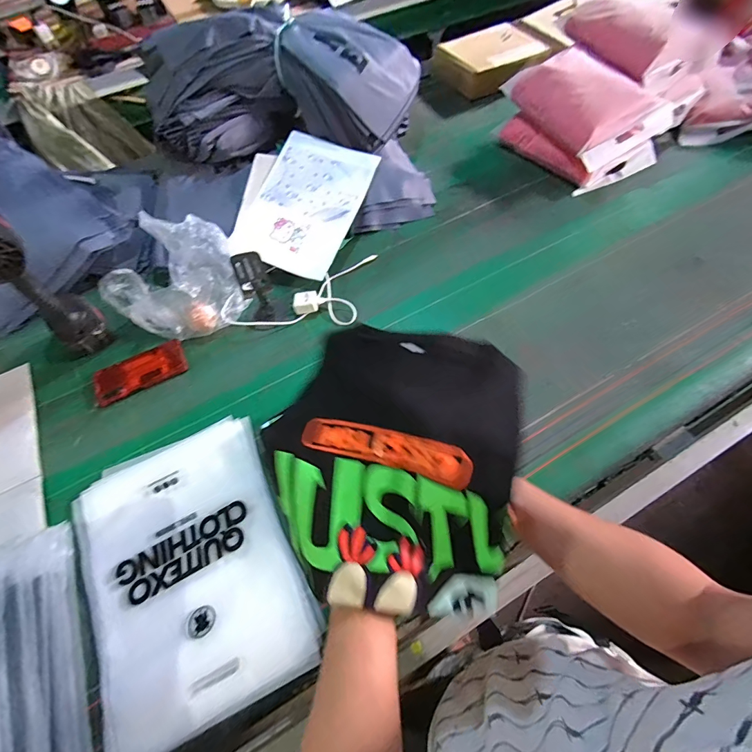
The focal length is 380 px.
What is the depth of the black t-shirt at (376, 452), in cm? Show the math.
Edges: (404, 333), (404, 616)
Physical size ≈ 25.9 cm
Size in pixels = 616 − 333 = 283 px
Distance = focal length × physical size ÷ size in pixels = 380 × 25.9 ÷ 283 = 34.8 cm
